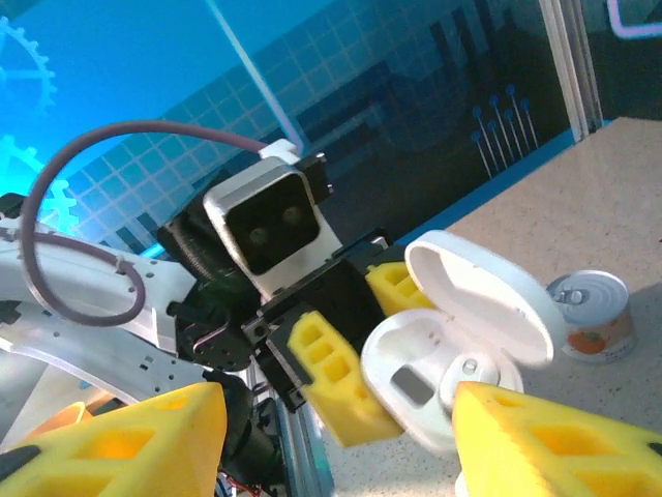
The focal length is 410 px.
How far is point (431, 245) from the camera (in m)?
0.135
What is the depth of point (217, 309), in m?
0.311
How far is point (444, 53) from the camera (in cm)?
68.4
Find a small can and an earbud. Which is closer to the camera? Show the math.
Small can: pixel (592, 299), depth ≈ 39.6 cm
Earbud: pixel (477, 367), depth ≈ 13.0 cm
Comparison: 13.0 < 39.6
Closer to the camera: earbud
